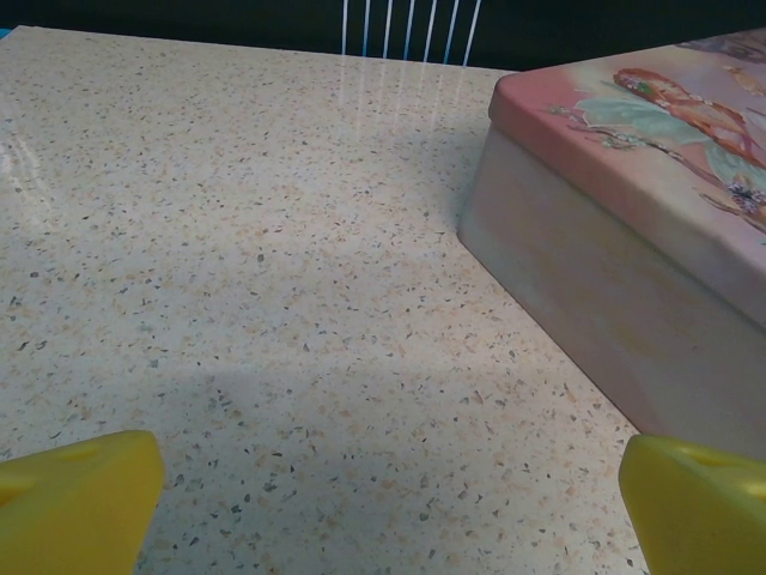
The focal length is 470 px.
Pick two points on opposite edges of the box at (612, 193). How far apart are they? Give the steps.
Actual size: about 16.0 cm
Opposite edges: (612, 56), (612, 400)
Size in pixels = 400 - 56 = 344 px
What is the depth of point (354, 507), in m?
0.157
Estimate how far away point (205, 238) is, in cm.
23.3
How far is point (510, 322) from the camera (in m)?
0.219
